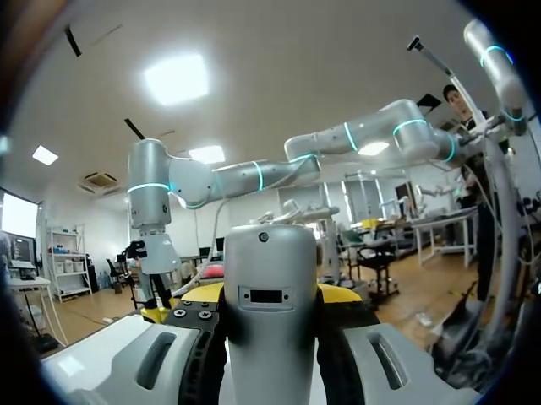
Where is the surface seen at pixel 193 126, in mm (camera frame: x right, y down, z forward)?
(-1152, -1185, 2183)

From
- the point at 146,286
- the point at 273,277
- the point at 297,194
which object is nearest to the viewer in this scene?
the point at 273,277

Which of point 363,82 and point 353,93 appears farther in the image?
point 353,93

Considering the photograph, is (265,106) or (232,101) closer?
(232,101)

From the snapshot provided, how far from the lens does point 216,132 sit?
8.070 feet

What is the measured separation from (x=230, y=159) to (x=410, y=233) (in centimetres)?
465.7

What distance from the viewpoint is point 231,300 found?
0.258 ft

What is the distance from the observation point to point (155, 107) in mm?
1573

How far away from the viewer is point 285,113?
2319mm

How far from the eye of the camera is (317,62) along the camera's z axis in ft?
4.629

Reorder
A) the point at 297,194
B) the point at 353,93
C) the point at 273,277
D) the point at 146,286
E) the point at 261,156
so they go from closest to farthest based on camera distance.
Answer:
the point at 273,277 → the point at 146,286 → the point at 353,93 → the point at 261,156 → the point at 297,194

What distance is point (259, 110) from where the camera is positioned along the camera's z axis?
217.7cm

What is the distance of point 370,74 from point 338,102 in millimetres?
688

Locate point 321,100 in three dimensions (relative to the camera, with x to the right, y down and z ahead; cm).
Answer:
(65.2, -149.9, 209.7)

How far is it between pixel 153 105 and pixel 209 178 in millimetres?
2111

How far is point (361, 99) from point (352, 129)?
228.6 centimetres

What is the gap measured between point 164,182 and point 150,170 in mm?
40

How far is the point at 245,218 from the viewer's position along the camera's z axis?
4.902m

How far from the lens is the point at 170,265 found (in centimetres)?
29.6

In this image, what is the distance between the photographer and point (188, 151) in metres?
2.756

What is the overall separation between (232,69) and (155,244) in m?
1.908

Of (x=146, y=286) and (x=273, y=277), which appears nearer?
(x=273, y=277)

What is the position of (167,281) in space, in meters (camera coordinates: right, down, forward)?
(-0.254, 0.174, 0.347)
